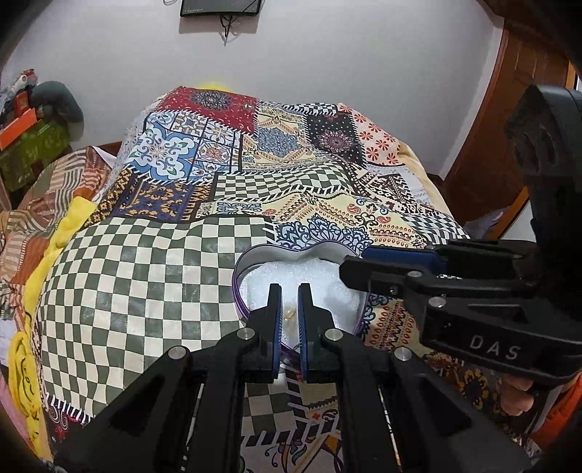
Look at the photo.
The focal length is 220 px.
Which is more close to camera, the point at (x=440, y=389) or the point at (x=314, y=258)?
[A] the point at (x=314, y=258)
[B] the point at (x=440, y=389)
[B] the point at (x=440, y=389)

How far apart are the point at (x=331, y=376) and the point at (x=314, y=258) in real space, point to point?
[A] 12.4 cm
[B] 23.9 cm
[A] 12.4 cm

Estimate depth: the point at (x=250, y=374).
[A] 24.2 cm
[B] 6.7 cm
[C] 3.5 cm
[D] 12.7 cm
[B] 6.7 cm

